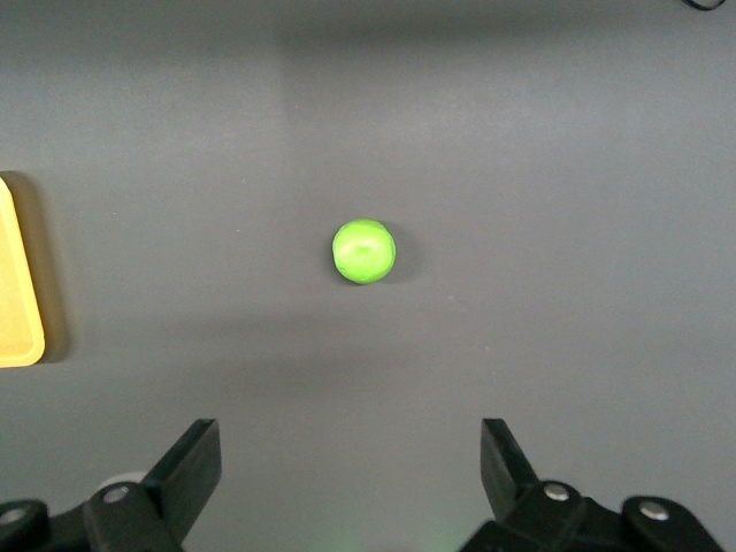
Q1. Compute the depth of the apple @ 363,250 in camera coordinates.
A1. 51.2 cm or so.

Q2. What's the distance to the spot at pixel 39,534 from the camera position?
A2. It's 9.7 cm away.

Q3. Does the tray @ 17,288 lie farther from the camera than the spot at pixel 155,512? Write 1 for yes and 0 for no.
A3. 1

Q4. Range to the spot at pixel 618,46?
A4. I'd estimate 52.5 cm.

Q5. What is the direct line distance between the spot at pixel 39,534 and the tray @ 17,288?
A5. About 65.5 cm.

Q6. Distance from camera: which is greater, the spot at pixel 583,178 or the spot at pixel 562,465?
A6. Looks like the spot at pixel 562,465.

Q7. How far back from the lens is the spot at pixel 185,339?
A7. Roughly 61.8 cm from the viewpoint.

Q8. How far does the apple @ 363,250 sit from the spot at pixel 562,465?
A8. My estimate is 43.7 cm.

